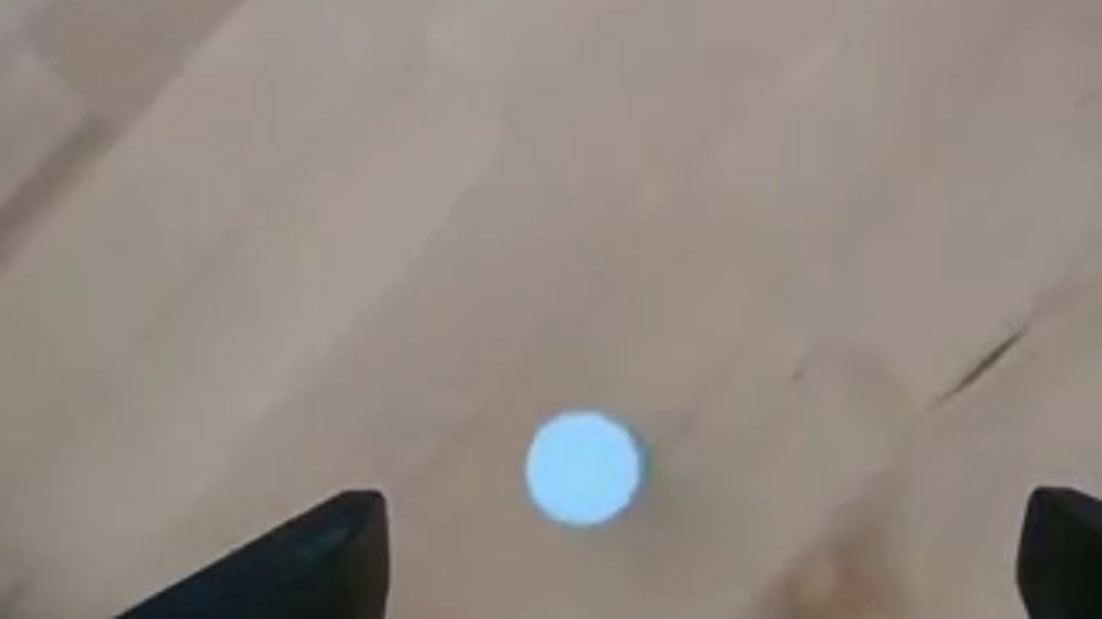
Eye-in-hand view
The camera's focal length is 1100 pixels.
Q1. gripper aperture needed for the white cap at (x=583, y=451)? A rough figure will do. Reply in plain English.
A1. My estimate is 3 cm.

Q2. How far away from the viewer does the white cap at (x=583, y=451) sit? A rough figure will do. Reply in plain English.
A2. It's about 26 cm away.

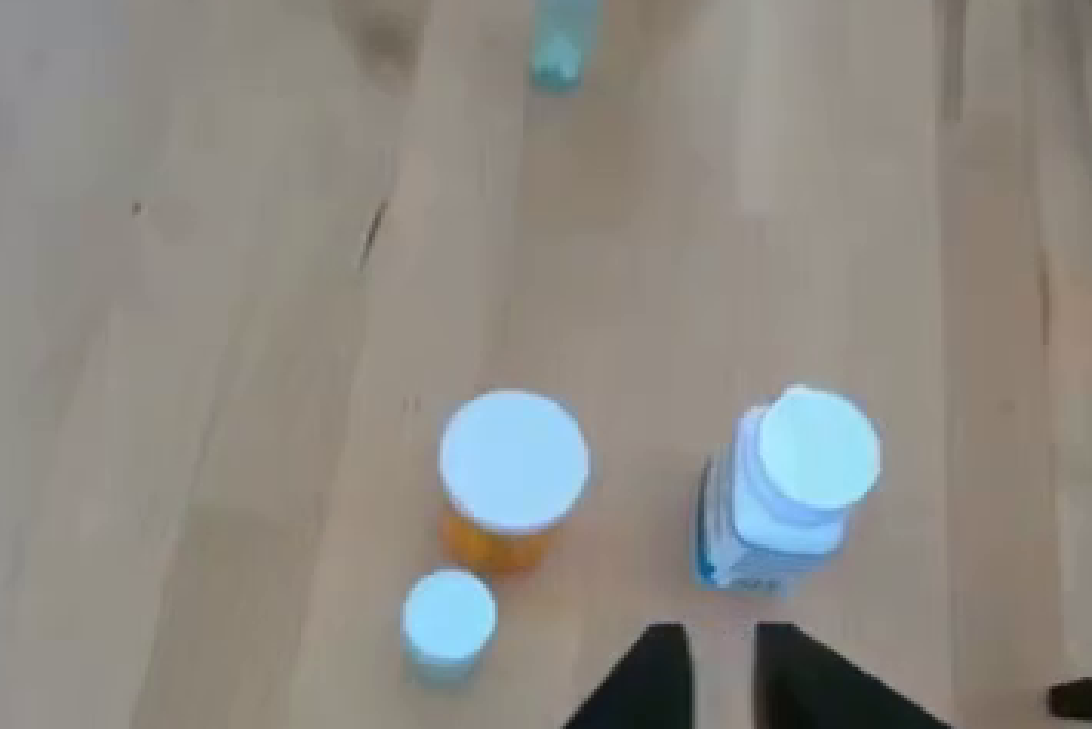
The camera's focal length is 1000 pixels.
Q3. gripper aperture needed for the small white-capped medicine bottle at (x=447, y=607)? A rough figure will do. Reply in plain English.
A3. My estimate is 3 cm.

Q4. How far away from the viewer does the small white-capped medicine bottle at (x=447, y=607) sit? A rough figure will do. Reply in plain English.
A4. It's about 29 cm away.

